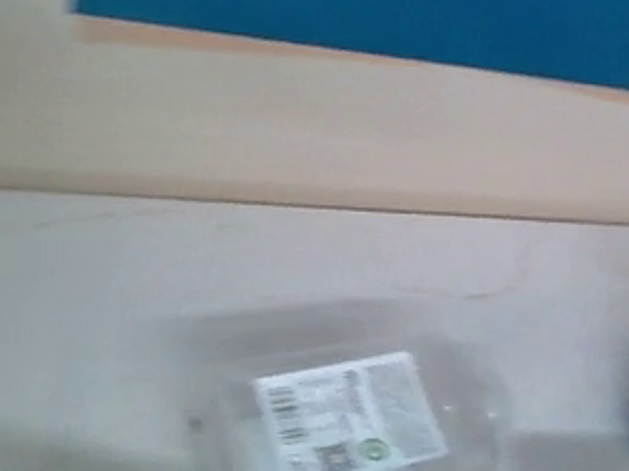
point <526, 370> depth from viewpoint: 52.5 centimetres
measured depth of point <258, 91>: 48.1 centimetres
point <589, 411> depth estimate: 51.7 centimetres
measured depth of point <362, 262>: 54.3 centimetres
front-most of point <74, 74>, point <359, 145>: Point <74, 74>
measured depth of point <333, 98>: 49.1 centimetres
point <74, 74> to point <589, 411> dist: 35.6 centimetres
